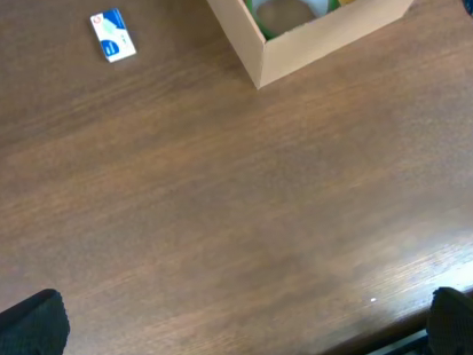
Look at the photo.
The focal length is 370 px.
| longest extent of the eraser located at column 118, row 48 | 5.4 centimeters. |
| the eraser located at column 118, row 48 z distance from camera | 39.7 centimeters. |
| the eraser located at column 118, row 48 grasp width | 3.0 centimeters. |
